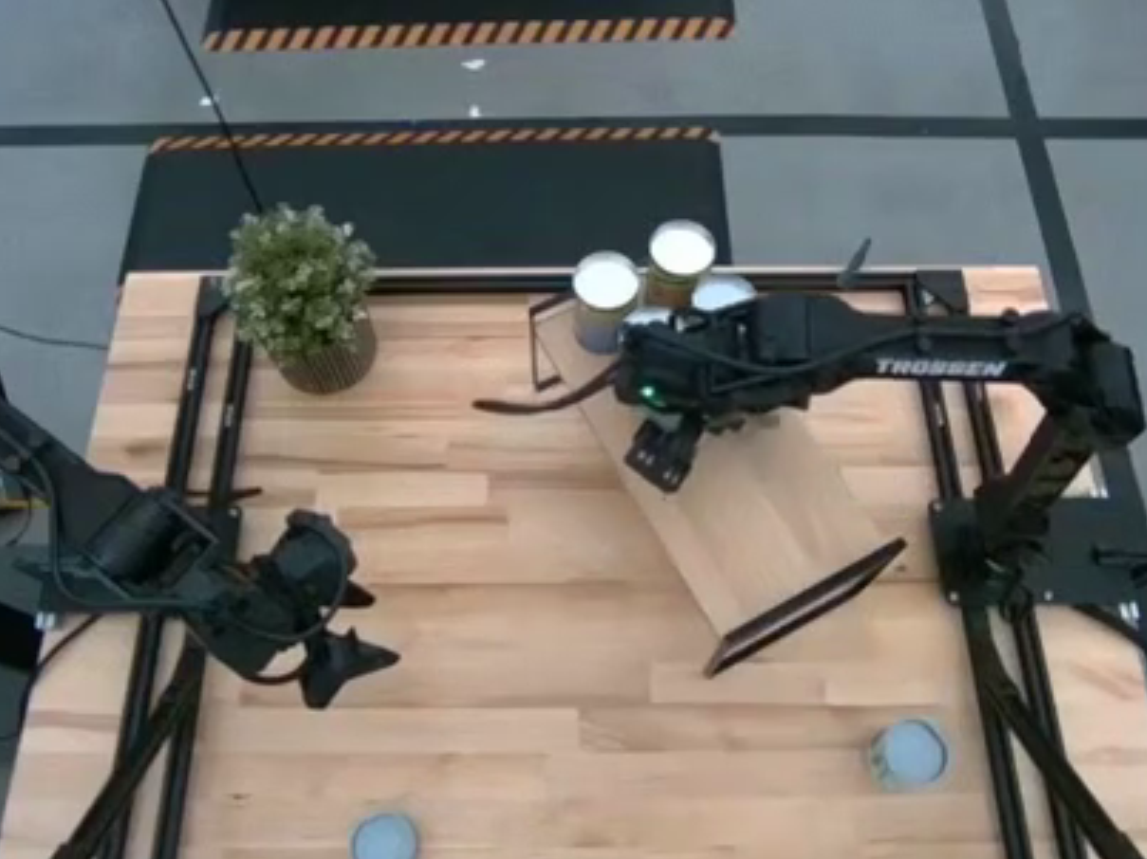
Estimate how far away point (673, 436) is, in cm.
82.0
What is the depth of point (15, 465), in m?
0.676
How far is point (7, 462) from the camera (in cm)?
67.6
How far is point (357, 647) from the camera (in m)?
0.739
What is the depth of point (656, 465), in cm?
80.8
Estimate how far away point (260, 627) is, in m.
0.661
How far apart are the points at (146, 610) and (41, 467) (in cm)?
13.5
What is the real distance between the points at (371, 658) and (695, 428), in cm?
35.3
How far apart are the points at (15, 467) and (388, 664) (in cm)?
33.8
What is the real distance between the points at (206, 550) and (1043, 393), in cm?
63.2
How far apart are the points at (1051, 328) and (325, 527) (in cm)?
58.3
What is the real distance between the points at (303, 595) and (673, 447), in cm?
34.1
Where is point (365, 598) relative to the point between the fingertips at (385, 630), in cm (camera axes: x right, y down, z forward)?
-2.3, -2.5, 2.0
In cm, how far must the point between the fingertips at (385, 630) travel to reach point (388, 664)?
4.6
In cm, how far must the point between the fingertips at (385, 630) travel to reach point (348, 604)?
4.6
